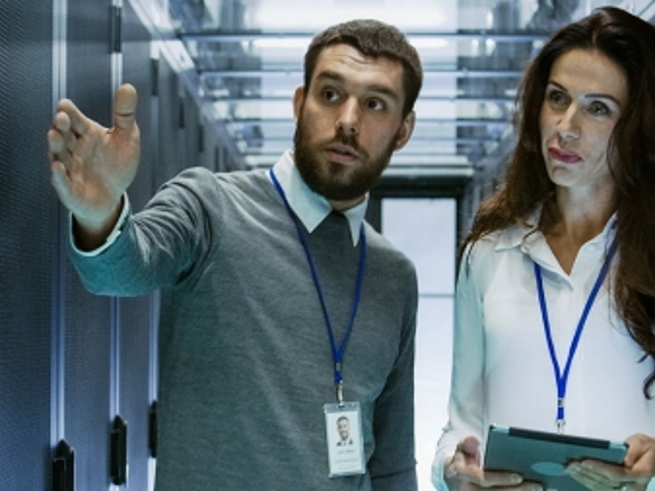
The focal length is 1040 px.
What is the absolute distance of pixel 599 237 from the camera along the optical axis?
1419 millimetres

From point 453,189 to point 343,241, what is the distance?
443 inches

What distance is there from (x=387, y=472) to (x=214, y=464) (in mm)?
346

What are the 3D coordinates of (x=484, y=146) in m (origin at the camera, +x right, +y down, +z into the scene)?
(1.31, -0.83, 8.77)

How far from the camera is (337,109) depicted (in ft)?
5.49

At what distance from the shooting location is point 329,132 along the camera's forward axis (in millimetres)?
1659

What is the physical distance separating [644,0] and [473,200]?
25.0 feet

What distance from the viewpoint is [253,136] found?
26.3 ft

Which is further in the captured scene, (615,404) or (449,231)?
(449,231)

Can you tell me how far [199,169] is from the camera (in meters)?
1.70

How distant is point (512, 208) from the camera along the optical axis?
1.52m

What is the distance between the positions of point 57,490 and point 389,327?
999 mm

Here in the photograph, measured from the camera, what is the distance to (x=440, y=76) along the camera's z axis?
18.3 feet

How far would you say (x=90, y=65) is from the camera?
2548 millimetres

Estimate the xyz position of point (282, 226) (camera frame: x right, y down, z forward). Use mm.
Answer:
(-72, -31, 1659)

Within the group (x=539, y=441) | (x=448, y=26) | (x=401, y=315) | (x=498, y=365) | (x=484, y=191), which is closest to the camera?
(x=539, y=441)

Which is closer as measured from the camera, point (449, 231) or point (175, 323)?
point (175, 323)

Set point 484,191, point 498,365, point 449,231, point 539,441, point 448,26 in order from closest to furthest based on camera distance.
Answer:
point 539,441
point 498,365
point 448,26
point 484,191
point 449,231

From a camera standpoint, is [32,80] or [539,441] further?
[32,80]

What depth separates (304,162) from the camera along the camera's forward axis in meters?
1.66

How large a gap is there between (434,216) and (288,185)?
11976 millimetres

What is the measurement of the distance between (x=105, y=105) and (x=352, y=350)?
1.41 metres

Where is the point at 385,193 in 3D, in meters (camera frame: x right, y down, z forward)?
(0.71, -0.65, 12.89)
